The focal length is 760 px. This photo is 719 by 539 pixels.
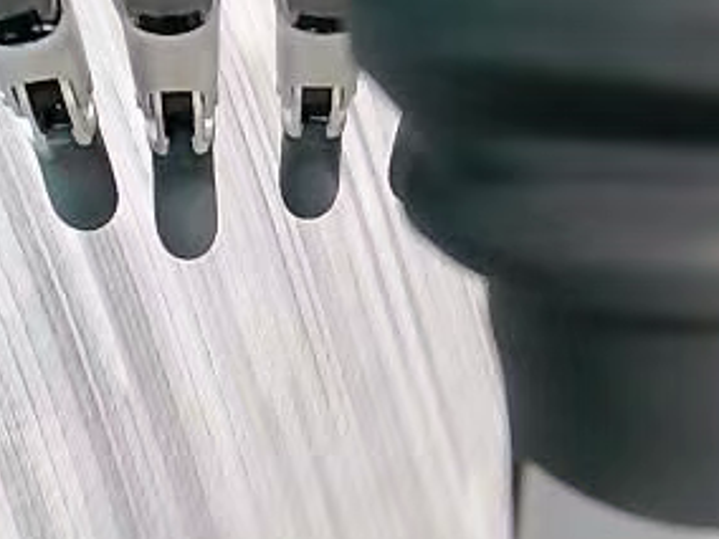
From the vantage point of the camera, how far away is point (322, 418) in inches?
26.16

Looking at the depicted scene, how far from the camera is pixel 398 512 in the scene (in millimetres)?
700

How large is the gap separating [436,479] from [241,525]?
8.72 inches

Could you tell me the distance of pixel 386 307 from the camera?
73.6cm

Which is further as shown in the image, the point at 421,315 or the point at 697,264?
the point at 421,315

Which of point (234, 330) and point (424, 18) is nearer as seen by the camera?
point (424, 18)

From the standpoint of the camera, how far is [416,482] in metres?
0.721

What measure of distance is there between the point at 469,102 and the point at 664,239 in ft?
0.048

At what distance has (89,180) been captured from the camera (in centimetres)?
16.6

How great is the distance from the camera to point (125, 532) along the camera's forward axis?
0.533m

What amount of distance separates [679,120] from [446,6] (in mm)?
16

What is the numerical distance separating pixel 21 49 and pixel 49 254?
0.461m

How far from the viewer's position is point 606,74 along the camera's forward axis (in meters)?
0.049

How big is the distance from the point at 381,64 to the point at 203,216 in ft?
0.390

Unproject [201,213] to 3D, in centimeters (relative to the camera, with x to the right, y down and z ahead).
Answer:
(-3.6, -1.3, 17.3)

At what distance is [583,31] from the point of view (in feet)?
0.159

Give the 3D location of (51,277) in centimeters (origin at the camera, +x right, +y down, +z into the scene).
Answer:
(-22.7, 0.4, 53.7)

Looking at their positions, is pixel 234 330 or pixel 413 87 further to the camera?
pixel 234 330

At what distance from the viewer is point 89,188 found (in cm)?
16.9

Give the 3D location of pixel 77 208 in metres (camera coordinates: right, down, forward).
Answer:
(-0.067, -0.015, 0.174)

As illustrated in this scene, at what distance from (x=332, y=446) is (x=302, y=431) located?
35 mm
